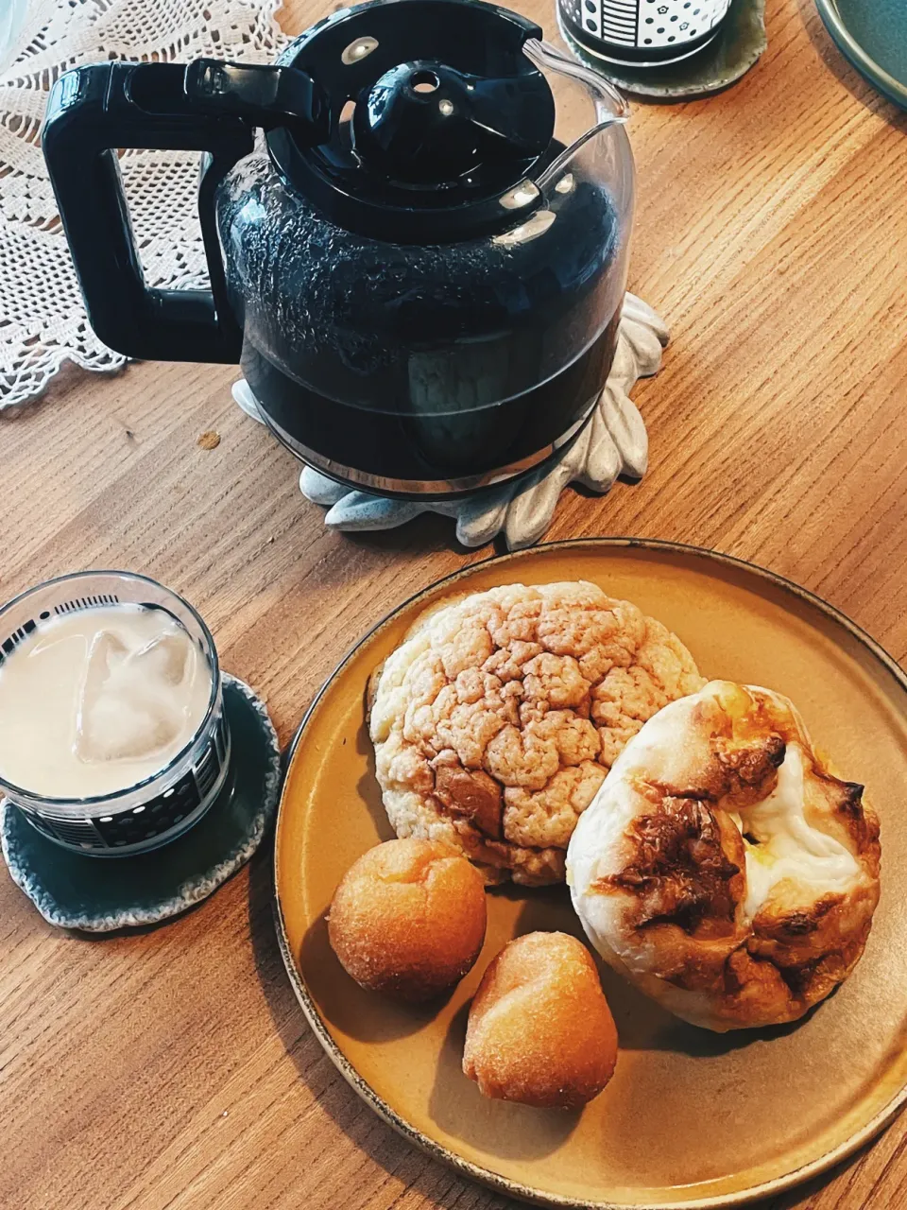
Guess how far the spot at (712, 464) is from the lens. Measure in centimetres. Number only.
69.9

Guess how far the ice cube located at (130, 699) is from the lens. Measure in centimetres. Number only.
58.4

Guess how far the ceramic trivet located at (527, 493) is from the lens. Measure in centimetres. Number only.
67.6

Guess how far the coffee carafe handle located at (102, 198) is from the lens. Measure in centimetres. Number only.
58.0

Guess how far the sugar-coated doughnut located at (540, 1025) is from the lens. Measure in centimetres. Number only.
53.7

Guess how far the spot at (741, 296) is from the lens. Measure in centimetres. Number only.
74.2

